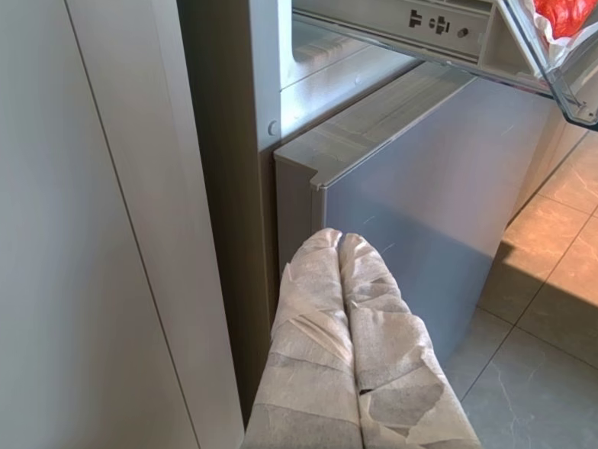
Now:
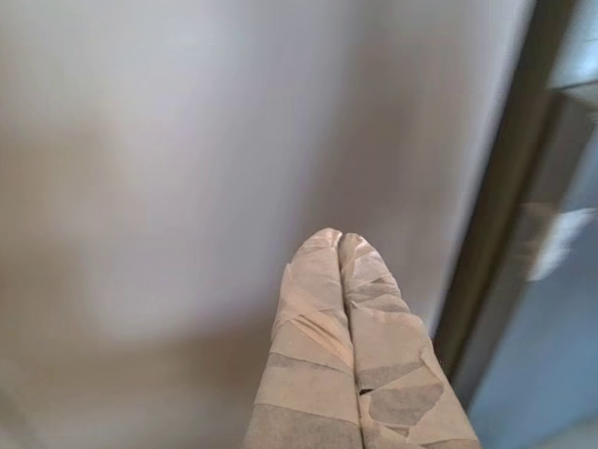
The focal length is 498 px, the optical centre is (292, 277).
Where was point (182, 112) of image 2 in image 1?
hidden
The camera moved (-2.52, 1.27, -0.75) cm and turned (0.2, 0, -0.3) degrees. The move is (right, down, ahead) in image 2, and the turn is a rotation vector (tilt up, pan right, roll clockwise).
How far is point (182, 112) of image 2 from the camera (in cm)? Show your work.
Same point in image 1: hidden, so can't triangulate
Depth ≈ 35.2 cm
